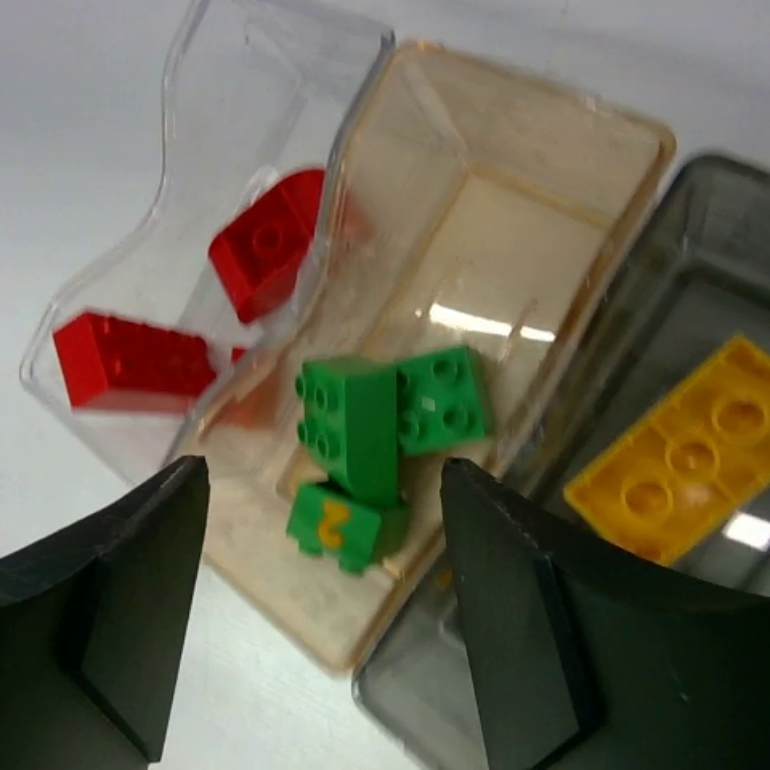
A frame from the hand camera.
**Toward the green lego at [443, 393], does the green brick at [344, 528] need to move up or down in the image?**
up

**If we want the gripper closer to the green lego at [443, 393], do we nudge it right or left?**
right

